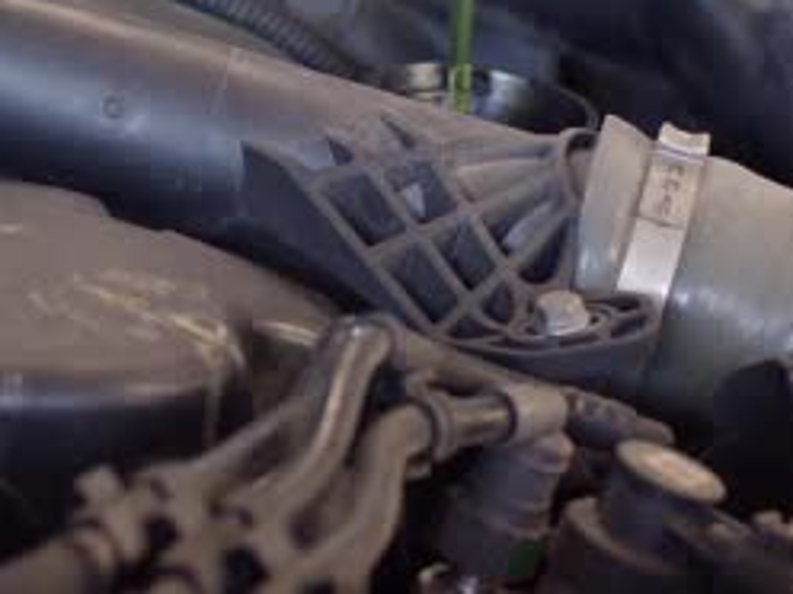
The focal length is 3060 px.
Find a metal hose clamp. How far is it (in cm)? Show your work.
Location: (666, 215)
Edge pixels: (644, 298), (685, 132)
Apparent size = sqrt((685 - 644)^2 + (298 - 132)^2) = 171 px
Physical size: about 5.5 cm
Distance from the camera = focal length * physical size / apparent size = 3060 * 5.5 / 171 = 98.4 cm
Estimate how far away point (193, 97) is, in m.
1.01
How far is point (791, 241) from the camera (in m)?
0.99
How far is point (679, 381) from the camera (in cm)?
98.5
